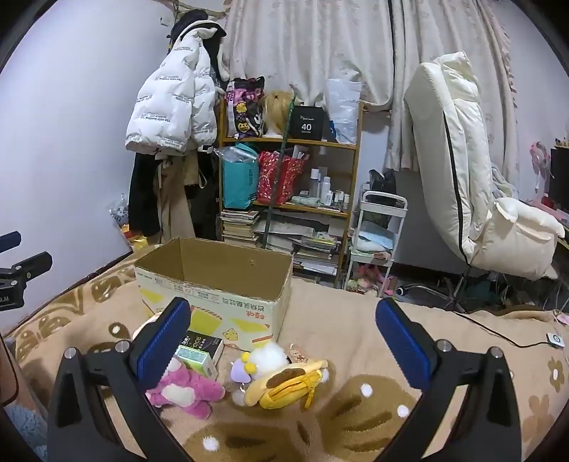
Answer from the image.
I'd like the distance from the camera to the point at (319,55).
A: 0.869 m B: 0.435 m
A
Which lies at a shorter distance from the camera: the point at (199,90) or the point at (255,135)?
A: the point at (199,90) B: the point at (255,135)
A
Less than 0.8 m between the lens and the point at (324,274)?
A: No B: Yes
A
For this image, determine the depth of the point at (244,265).
A: 0.417 m B: 0.190 m
A
Work out how far the point at (225,392) is from the camera's viewpoint.
A: 0.313 m B: 0.158 m C: 0.222 m
C
